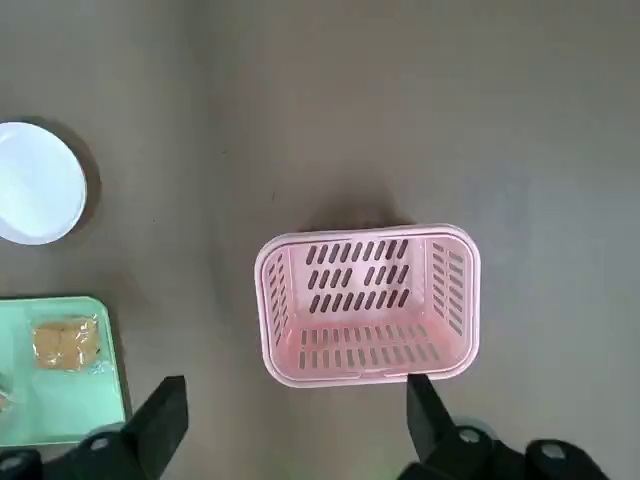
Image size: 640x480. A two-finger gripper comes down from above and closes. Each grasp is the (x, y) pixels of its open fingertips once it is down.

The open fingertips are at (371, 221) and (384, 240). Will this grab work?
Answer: No

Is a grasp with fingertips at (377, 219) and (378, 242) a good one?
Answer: Yes

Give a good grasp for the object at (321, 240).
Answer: [[360, 211], [368, 251]]

